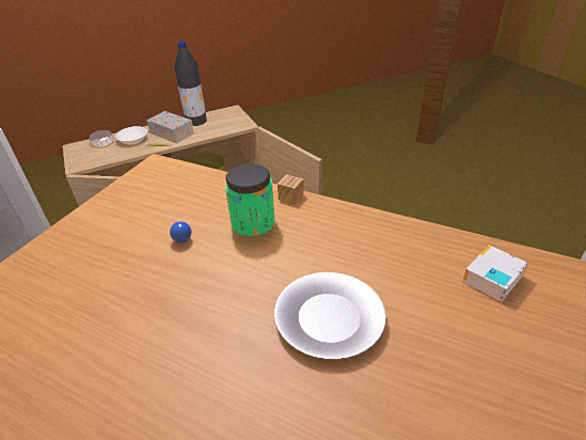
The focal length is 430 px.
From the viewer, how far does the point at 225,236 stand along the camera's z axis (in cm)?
80.0

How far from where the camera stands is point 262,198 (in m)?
0.75

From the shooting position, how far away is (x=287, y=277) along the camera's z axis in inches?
28.10

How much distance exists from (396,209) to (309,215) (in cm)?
161.3

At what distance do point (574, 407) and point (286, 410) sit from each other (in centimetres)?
34.7

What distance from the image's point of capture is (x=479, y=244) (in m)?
0.76

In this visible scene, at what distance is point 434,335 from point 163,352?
384 mm

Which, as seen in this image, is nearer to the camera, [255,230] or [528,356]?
[528,356]

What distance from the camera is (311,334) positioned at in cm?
61.7

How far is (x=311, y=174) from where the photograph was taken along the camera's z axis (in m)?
1.58

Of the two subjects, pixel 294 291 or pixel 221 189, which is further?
pixel 221 189

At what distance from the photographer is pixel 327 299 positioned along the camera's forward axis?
66.8cm

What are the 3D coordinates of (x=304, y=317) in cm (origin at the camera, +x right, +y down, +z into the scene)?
(1.7, 14.5, 64.2)

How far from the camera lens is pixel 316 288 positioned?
26.76 inches

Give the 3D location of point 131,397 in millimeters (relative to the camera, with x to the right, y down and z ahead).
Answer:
(-210, 231, 550)

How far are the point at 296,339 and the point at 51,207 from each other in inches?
93.46

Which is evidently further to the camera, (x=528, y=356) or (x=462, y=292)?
(x=462, y=292)
